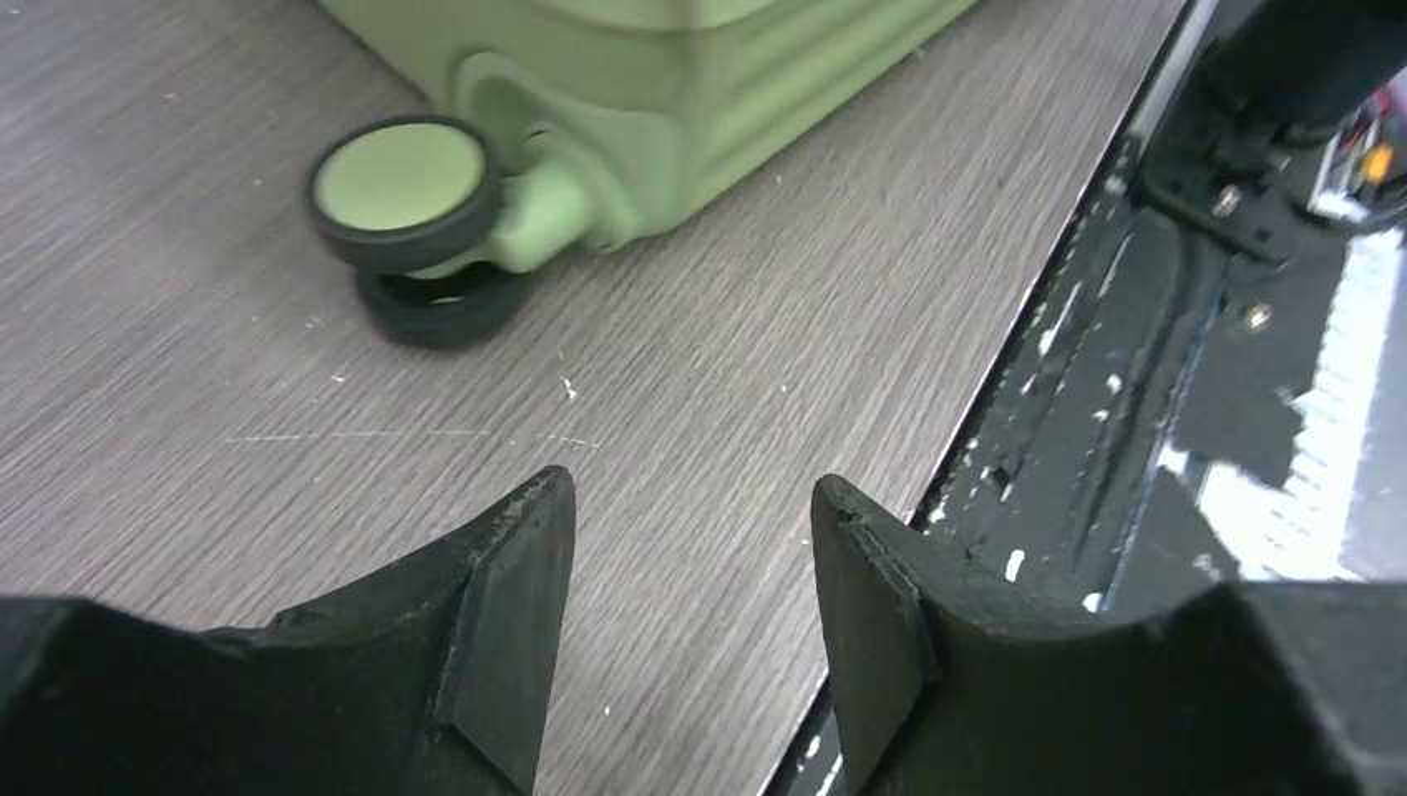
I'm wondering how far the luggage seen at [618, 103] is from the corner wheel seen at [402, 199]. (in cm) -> 7 cm
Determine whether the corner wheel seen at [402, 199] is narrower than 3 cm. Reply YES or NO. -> NO
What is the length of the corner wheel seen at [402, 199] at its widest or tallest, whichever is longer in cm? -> 7 cm
